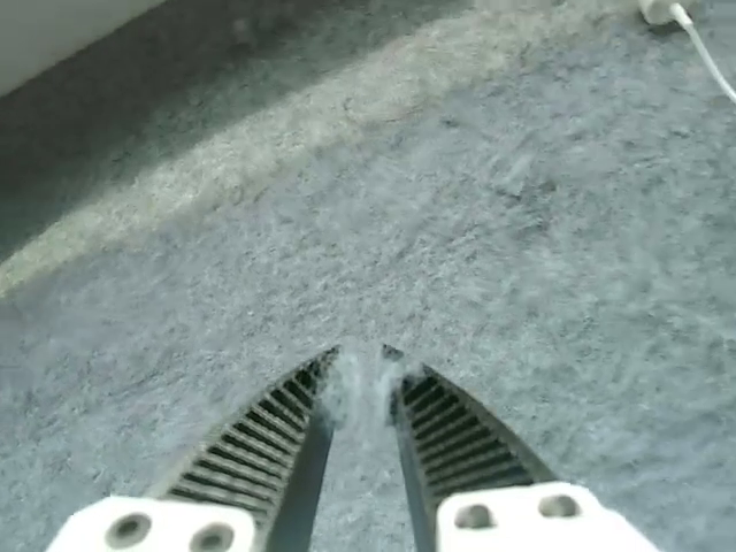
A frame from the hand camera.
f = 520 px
the spot at pixel [679, 68] depth estimate (mm): 256
est. distance the spot at pixel [136, 467] to the spot at pixel [6, 375] (mm): 118
depth of the spot at pixel [597, 227] (mm): 243
